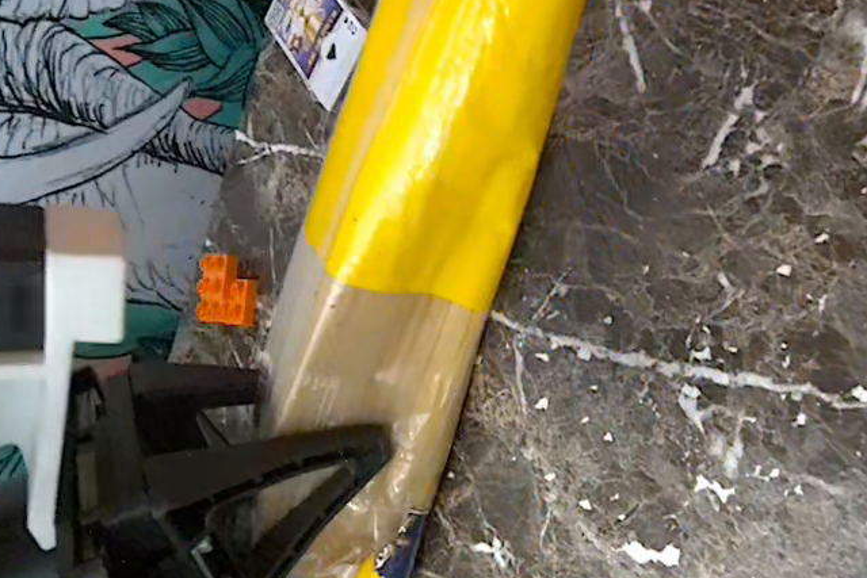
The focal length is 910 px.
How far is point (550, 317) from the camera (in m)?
0.477
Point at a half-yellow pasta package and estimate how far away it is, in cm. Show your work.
Position in the image: (462, 60)
Endpoints: (329, 144), (523, 204)
Span in the image = sqrt((523 - 329)^2 + (204 - 144)^2) = 203 px
Real span ≈ 6.4 cm
Distance from the camera = focal length * real span / span in the image = 910 * 6.4 / 203 = 28.7 cm
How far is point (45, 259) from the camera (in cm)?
23.8
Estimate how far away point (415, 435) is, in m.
0.328
